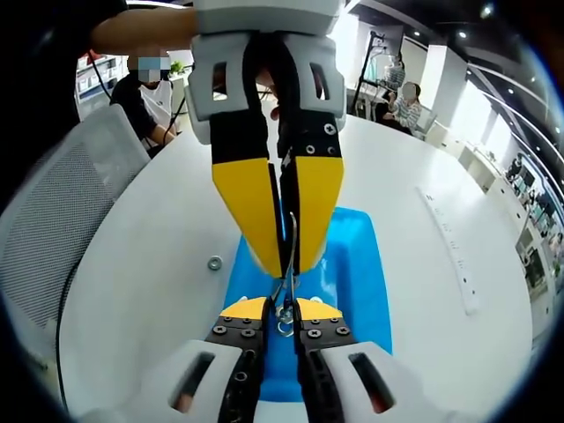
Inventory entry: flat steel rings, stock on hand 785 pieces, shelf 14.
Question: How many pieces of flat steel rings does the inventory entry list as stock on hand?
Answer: 785 pieces

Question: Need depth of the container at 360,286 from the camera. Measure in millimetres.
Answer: 157 mm

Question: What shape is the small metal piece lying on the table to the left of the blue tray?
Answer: A round ring

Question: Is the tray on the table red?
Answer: No, the tray is blue.

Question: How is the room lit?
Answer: The room is brightly lit, with bright windows and ceiling lights.

